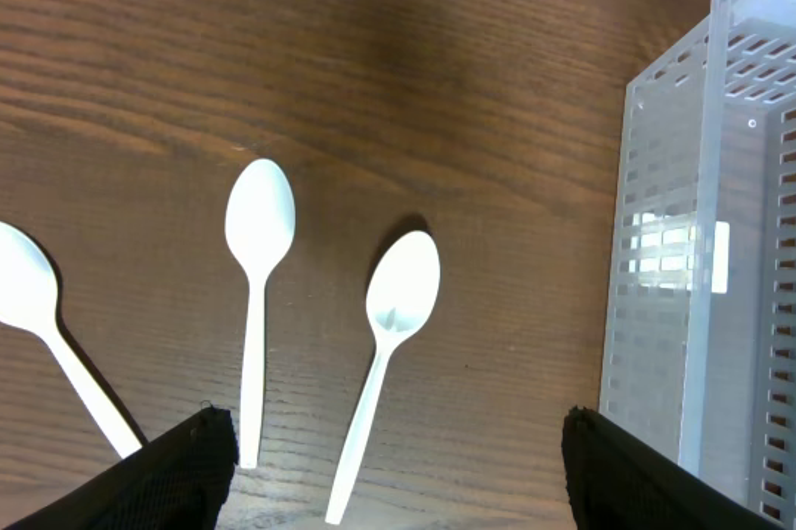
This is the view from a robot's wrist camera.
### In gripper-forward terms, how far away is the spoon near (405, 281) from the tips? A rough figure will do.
Something like 17 cm.

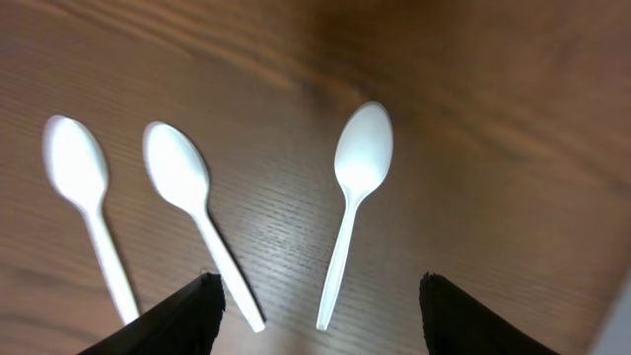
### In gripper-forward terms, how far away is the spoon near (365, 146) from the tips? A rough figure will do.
Something like 13 cm.

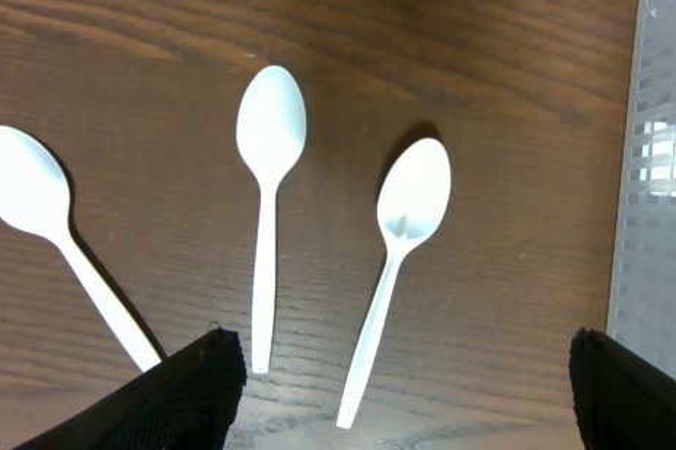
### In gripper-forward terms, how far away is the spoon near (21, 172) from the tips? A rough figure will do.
Something like 15 cm.

